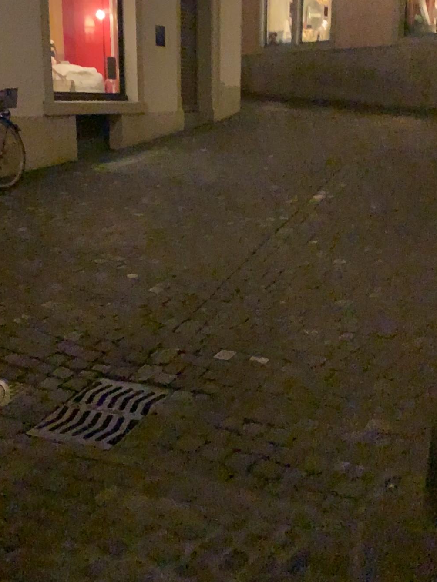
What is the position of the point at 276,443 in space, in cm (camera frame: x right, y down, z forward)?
(20, 54, 250)

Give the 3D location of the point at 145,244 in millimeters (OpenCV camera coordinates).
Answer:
(-511, -327, 4835)

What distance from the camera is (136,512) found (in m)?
2.16

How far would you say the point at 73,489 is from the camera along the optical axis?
230 centimetres

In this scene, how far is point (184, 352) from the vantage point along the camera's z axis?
3.30 m

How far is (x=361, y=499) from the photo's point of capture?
2.13 metres

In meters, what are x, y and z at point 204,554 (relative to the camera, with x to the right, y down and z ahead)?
(-0.04, 0.72, 1.96)

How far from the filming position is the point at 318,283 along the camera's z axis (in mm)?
4028

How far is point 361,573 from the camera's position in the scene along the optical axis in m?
1.83

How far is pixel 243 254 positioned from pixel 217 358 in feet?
4.99

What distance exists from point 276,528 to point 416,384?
1.03 meters

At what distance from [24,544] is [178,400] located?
97 centimetres

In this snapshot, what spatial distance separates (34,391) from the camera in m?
3.00

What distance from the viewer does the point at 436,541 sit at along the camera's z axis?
1907 millimetres

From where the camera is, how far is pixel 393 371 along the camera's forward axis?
2942 millimetres

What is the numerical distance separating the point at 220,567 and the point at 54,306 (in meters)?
2.21
